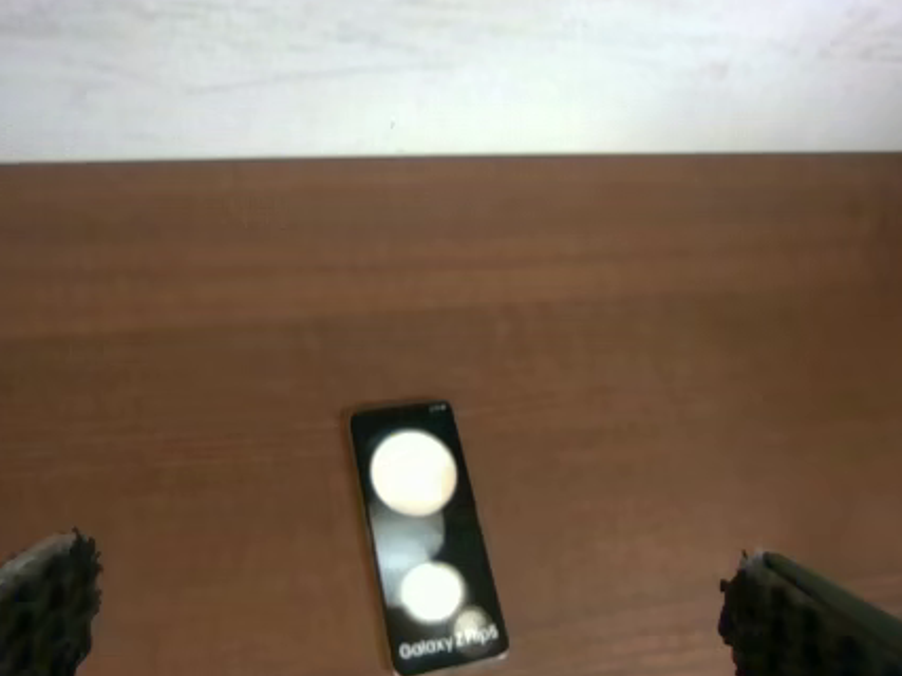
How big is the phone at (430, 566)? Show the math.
Physical size ≈ 16.2 cm
Endpoints: (394, 407), (453, 666)
Size in the image = √((453 - 394)² + (666 - 407)²) = 266 px
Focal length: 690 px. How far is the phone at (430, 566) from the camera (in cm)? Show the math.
Depth = focal length × physical size / size in the image = 690 × 16.2 / 266 = 42.0 cm
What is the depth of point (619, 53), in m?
0.522
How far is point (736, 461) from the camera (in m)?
0.497
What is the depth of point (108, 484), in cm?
41.3
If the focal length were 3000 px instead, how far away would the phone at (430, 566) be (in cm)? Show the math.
Depth = focal length × physical size / size in the image = 3000 × 16.2 / 266 = 182.7 cm
